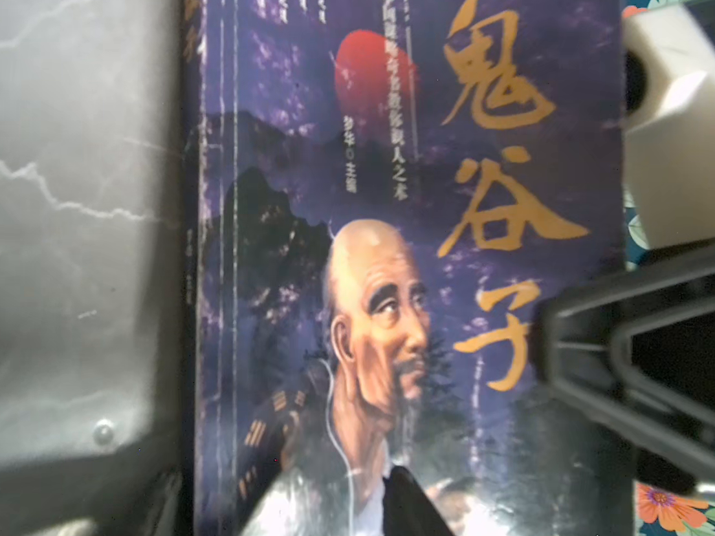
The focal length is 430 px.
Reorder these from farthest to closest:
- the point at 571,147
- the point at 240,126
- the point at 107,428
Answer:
the point at 571,147
the point at 240,126
the point at 107,428

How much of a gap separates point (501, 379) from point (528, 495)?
0.032 metres

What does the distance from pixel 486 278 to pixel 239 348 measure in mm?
76

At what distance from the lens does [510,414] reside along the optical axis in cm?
14.3

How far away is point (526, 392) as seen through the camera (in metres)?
0.144

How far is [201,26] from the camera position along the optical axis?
3.71 inches

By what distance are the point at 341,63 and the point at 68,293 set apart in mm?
101

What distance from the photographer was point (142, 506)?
77mm

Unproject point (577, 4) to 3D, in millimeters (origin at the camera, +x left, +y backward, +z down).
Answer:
(-63, -136, -73)

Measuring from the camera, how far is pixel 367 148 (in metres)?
0.140

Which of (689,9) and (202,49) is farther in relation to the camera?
(689,9)

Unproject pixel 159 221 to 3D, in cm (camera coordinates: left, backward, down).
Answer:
(4.5, -9.1, -1.0)

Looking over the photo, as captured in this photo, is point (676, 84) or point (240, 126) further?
point (676, 84)

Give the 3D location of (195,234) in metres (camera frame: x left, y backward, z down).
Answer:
(0.038, -0.094, -0.007)

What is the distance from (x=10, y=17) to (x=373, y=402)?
4.88 inches

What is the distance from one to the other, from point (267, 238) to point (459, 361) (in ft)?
0.228

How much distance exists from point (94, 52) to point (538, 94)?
11.9cm

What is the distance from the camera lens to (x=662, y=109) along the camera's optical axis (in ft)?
0.470

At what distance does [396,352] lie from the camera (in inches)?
5.65

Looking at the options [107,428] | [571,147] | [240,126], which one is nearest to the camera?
[107,428]

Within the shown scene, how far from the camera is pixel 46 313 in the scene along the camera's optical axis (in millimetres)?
71

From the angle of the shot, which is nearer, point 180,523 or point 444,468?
point 180,523

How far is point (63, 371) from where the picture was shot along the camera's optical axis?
0.241 feet
